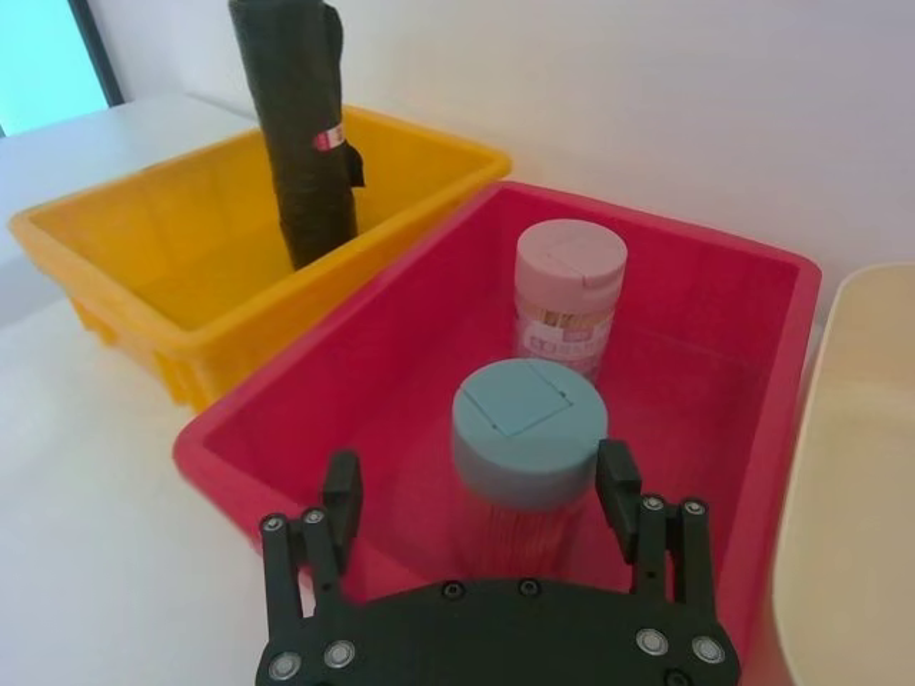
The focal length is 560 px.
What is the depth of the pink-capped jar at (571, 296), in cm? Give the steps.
Actual size ≈ 4.6 cm
Edges: (515, 282), (614, 308)
Apparent size = √((614 - 515)² + (308 - 282)²) = 102 px
Depth = focal length × actual size / apparent size = 560 × 4.6 / 102 = 25.3 cm
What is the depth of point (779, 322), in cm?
24.3
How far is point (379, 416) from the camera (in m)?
0.28
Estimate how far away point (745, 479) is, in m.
0.17
